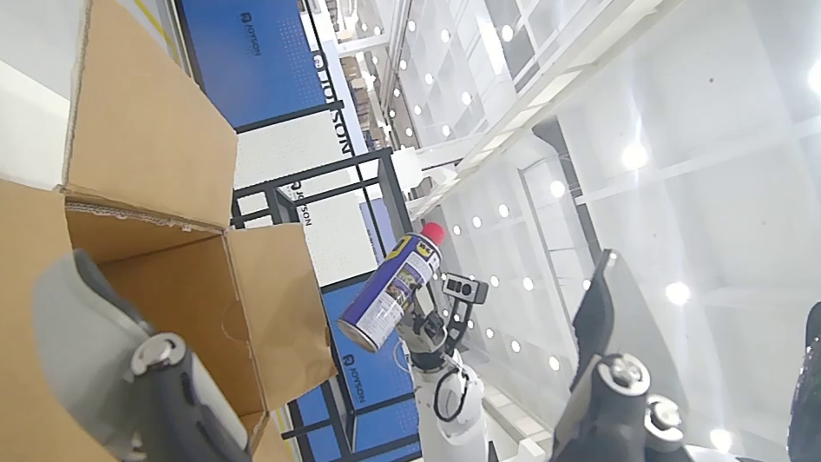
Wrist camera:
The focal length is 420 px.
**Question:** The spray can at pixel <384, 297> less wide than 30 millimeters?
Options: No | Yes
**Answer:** No

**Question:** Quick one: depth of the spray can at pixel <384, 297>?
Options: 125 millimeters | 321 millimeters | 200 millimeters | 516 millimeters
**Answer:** 516 millimeters

